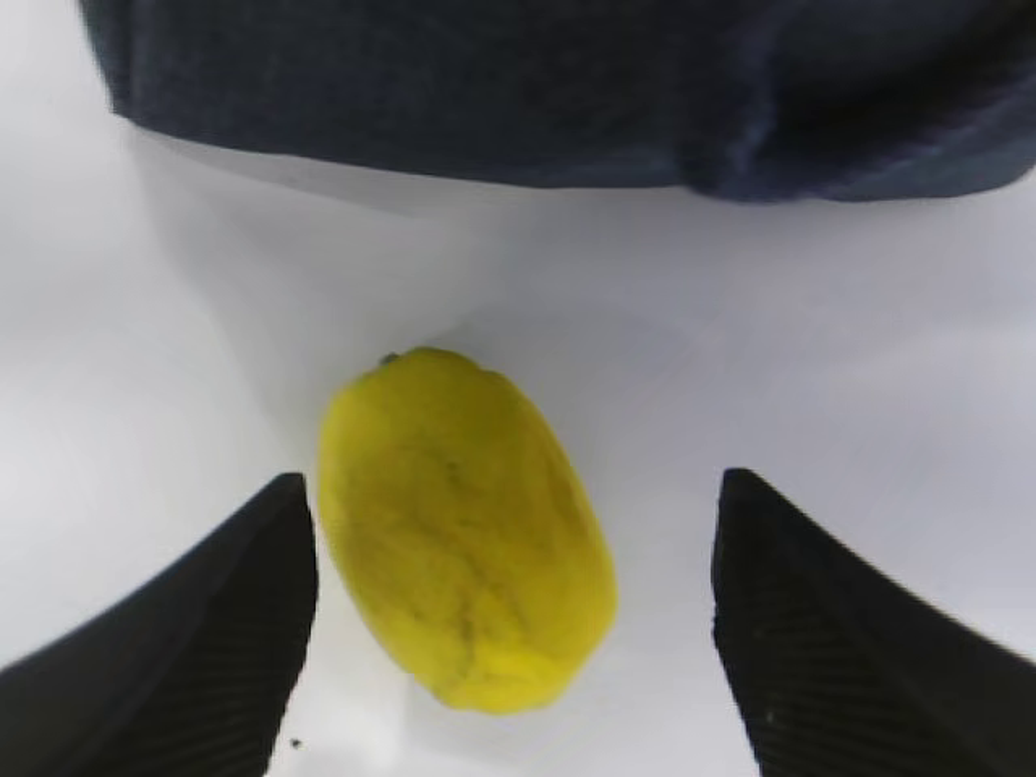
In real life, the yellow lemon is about 6 cm long.
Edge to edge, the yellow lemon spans 4 cm.
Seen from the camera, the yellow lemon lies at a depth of 13 cm.
